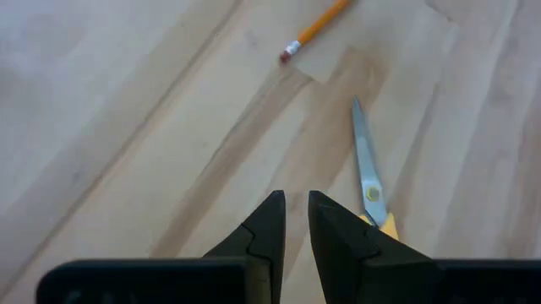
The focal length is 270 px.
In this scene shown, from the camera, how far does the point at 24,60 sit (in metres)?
0.19

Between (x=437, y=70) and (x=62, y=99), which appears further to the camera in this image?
(x=437, y=70)

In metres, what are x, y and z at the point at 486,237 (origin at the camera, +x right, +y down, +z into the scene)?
(0.187, 0.073, 0.237)

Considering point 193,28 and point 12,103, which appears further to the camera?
point 193,28

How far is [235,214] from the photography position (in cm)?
19.3

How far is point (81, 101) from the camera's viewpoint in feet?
0.62

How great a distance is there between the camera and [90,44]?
0.653ft

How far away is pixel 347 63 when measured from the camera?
0.816 ft

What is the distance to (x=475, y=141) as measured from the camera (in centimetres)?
25.9

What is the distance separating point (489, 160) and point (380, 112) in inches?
4.65

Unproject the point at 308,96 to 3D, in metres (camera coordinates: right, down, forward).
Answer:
(0.030, -0.049, 0.231)

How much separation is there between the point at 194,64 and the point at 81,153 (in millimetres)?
102

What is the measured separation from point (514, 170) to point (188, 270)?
331mm

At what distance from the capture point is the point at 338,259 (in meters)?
0.07

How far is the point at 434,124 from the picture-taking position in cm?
25.3

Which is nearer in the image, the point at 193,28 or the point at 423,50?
the point at 193,28

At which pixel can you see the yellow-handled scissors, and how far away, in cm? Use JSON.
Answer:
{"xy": [368, 176], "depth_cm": 21.7}

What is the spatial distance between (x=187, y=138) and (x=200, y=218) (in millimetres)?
58
